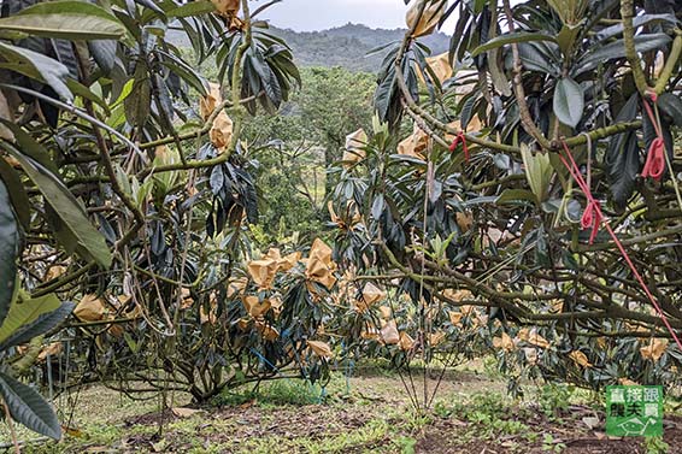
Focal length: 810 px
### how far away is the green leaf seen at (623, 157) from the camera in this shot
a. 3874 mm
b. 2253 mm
b

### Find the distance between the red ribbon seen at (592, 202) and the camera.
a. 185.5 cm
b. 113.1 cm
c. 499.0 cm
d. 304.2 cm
a

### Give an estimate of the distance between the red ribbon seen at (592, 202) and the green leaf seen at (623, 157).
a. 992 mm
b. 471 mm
b

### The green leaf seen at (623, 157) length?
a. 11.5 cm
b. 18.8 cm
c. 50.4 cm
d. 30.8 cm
d

